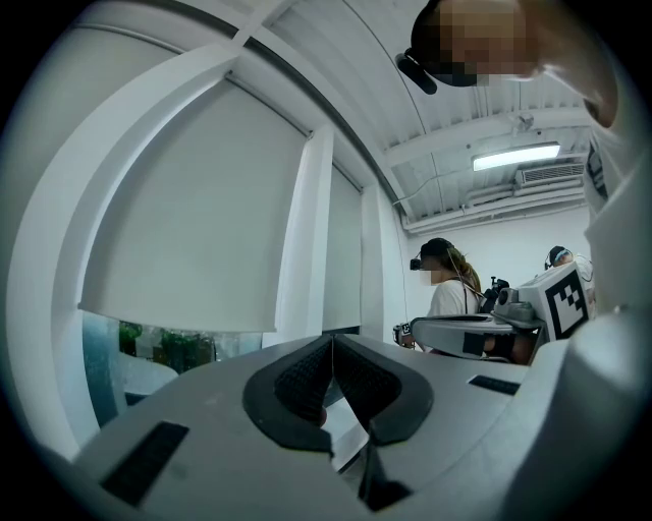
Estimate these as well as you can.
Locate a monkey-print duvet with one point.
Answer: Not in the image
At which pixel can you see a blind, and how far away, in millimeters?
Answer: column 194, row 224, 453 millimeters
